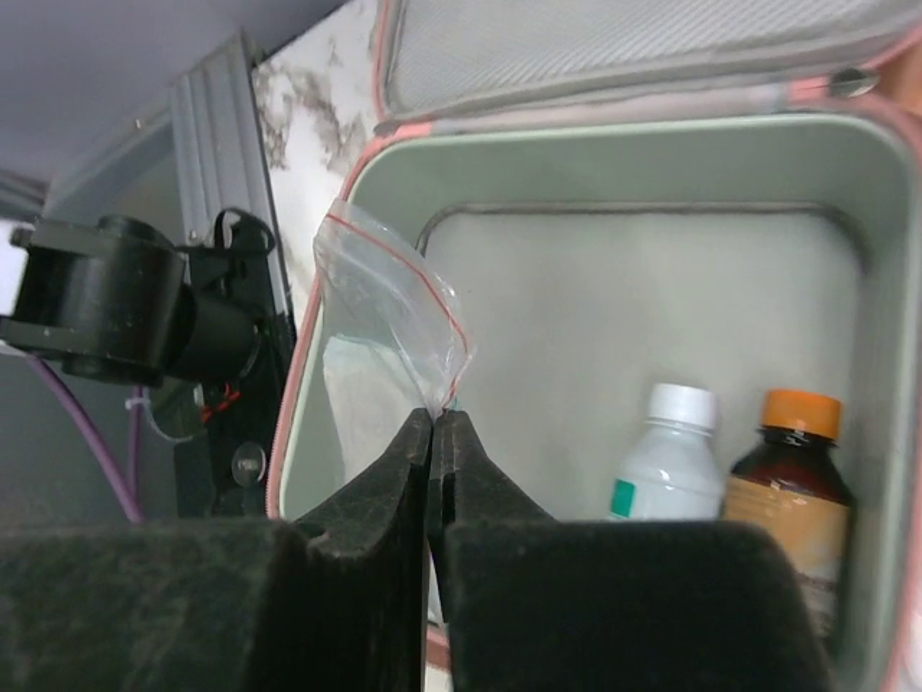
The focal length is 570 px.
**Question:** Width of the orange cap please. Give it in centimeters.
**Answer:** The orange cap: about 1.5 centimetres.

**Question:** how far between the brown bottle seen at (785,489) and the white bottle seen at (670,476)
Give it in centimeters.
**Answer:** That's roughly 4.1 centimetres.

